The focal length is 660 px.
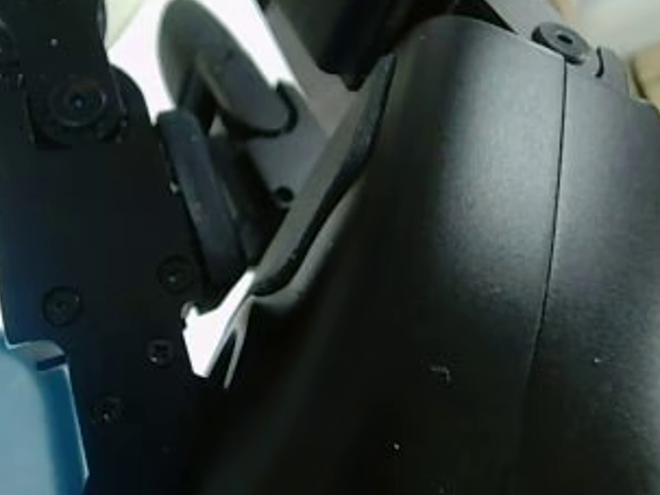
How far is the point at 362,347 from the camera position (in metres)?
0.063

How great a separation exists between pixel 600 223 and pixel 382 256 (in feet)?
0.083

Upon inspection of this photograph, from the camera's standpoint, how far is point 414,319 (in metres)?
0.064

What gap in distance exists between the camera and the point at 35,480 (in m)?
0.258

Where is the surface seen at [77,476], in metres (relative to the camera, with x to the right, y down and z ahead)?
(-0.105, 0.095, 0.272)

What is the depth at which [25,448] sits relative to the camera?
0.257 meters

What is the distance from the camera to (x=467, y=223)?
0.223 feet

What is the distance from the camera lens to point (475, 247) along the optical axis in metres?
0.068

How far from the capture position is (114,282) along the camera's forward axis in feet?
0.238

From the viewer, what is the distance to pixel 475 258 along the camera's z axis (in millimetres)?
67

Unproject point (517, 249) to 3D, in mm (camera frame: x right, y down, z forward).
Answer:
(18, 0, 69)

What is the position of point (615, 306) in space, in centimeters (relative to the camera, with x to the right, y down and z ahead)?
(2.8, 0.5, 7.2)

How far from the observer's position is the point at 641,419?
2.69 inches

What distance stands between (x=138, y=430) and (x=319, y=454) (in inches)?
0.82
